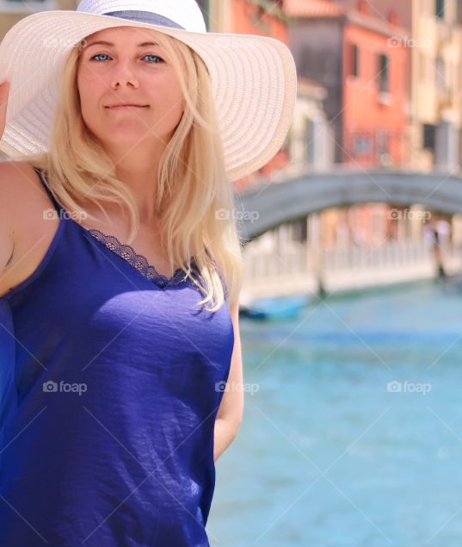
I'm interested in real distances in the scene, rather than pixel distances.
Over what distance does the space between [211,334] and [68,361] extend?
15 centimetres

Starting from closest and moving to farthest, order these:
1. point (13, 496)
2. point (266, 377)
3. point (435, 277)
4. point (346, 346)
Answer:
point (13, 496)
point (266, 377)
point (346, 346)
point (435, 277)

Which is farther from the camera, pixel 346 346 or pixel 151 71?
pixel 346 346

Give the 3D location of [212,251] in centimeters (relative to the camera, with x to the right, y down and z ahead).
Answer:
(-2, -2, 162)

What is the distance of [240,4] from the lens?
23956 millimetres

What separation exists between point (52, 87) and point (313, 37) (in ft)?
101

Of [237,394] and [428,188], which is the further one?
[428,188]

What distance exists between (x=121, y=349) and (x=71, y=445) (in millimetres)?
97

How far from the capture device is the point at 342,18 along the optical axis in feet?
104

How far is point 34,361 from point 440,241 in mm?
34236

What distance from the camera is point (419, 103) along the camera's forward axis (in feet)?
127

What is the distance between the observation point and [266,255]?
76.1ft

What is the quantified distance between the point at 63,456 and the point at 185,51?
424 mm

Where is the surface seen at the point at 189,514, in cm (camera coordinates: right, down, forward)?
(-4, 22, 152)

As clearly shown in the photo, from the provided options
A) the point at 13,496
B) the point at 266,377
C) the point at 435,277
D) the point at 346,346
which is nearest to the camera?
the point at 13,496

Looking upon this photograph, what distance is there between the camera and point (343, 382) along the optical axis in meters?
14.3

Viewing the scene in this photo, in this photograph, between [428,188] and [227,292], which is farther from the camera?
[428,188]

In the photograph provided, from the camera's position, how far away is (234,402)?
1687mm

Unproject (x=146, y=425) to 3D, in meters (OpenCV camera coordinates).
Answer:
(-0.08, 0.14, 1.49)

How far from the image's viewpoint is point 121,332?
147cm

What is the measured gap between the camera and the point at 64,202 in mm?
1512

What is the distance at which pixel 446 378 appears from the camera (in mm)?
14677

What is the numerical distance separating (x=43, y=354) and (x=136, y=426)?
11 centimetres
